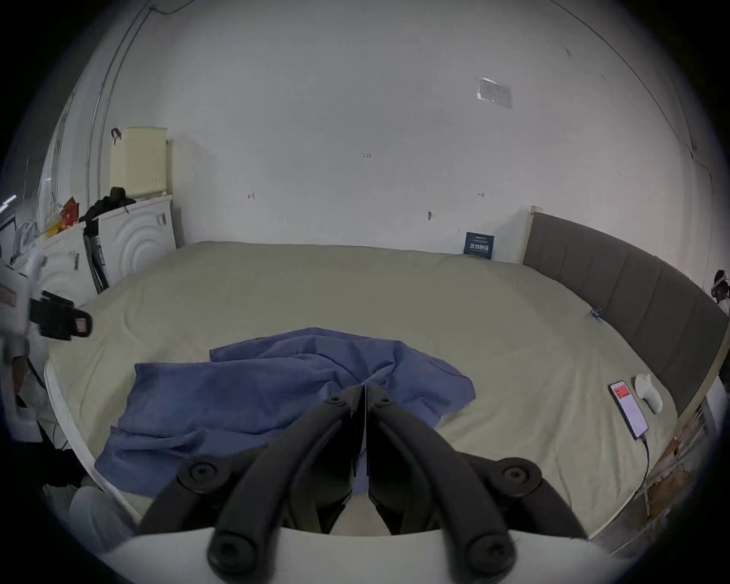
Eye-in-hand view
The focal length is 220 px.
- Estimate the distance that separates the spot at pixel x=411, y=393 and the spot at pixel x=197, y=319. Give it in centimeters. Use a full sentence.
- The segment joining the spot at pixel x=411, y=393 and the spot at pixel x=197, y=319 has a length of 49.3 centimeters.
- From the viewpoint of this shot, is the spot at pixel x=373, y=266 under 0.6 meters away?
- no
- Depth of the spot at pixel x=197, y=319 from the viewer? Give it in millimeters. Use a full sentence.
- Measured from the camera, the spot at pixel x=197, y=319 is 414 millimeters away.
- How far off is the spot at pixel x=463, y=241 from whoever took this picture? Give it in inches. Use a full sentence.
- The spot at pixel x=463, y=241 lies at roughly 42.2 inches from the camera.
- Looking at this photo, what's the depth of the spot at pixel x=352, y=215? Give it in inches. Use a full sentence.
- The spot at pixel x=352, y=215 has a depth from the camera of 41.4 inches.
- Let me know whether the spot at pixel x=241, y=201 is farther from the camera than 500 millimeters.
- yes
